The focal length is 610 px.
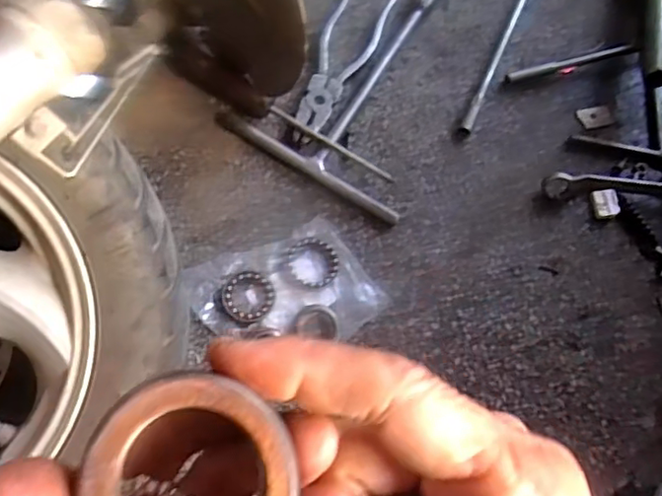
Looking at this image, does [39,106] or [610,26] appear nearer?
[39,106]

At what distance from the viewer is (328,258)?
1.719 ft

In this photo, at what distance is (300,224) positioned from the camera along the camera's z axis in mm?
535

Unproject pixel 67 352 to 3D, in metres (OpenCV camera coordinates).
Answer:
(-0.169, 0.067, 0.377)

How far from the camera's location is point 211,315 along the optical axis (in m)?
0.491

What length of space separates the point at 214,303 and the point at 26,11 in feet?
0.857

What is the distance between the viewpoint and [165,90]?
55.0 centimetres

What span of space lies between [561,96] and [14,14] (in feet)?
1.671

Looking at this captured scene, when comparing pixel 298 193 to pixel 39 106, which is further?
pixel 298 193

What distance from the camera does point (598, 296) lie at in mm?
565

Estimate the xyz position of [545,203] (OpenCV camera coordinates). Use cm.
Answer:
(19.7, -4.1, 58.7)

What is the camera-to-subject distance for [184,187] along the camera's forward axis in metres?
0.531

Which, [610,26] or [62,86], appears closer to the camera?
[62,86]

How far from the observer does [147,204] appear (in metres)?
0.399

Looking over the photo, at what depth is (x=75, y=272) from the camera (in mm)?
382

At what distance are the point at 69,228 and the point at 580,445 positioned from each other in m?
0.436

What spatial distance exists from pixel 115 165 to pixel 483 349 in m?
0.335

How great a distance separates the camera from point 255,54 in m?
0.532

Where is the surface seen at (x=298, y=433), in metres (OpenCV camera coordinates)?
(-0.008, 0.045, 0.147)

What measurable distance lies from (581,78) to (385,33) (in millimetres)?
203

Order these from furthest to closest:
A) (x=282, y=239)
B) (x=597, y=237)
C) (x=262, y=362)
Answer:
1. (x=597, y=237)
2. (x=282, y=239)
3. (x=262, y=362)

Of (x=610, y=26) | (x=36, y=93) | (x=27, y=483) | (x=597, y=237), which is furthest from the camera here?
(x=610, y=26)

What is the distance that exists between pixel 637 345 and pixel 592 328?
0.133 feet
